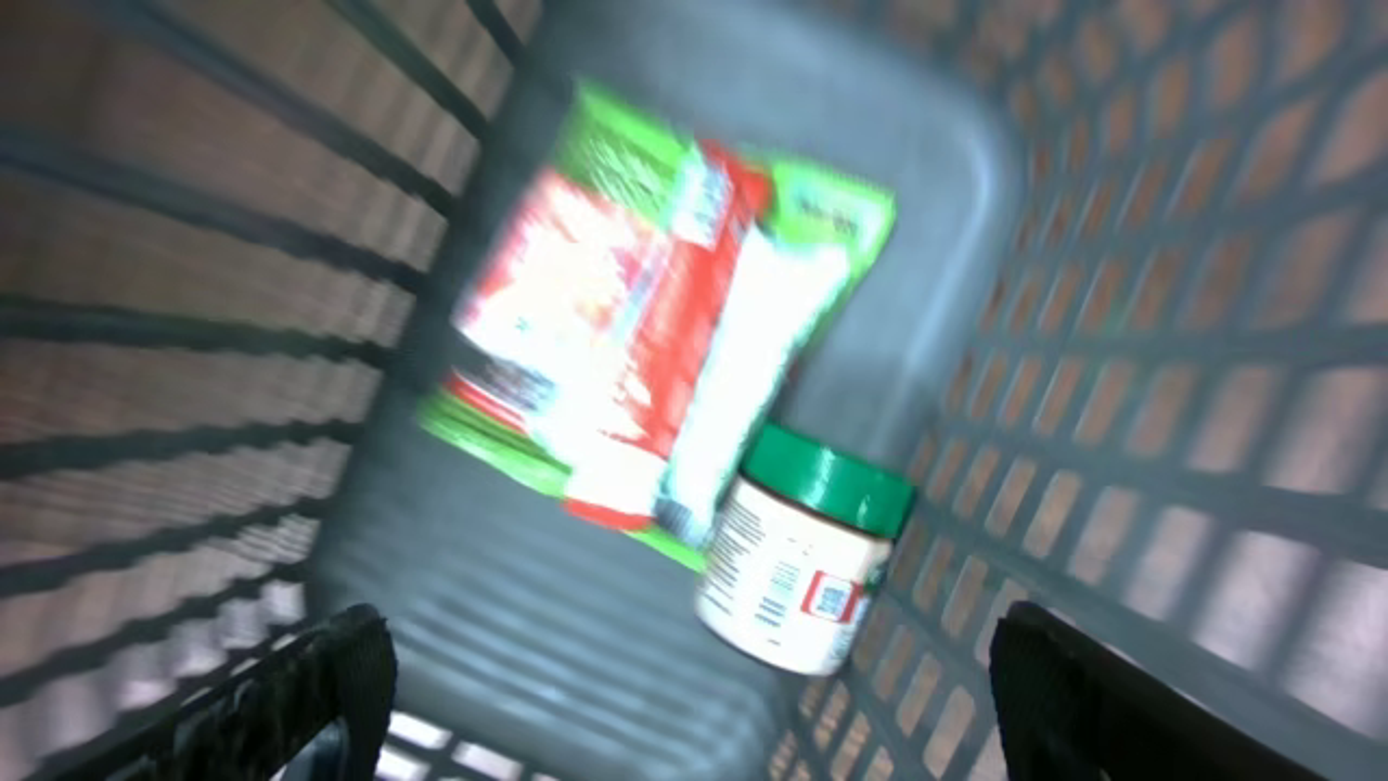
Q: Sanity check: how long is the green lid really?
A: I'd say 6.4 cm.
Q: How wide is the green lid from the gripper's point of view?
A: It measures about 2.2 cm.
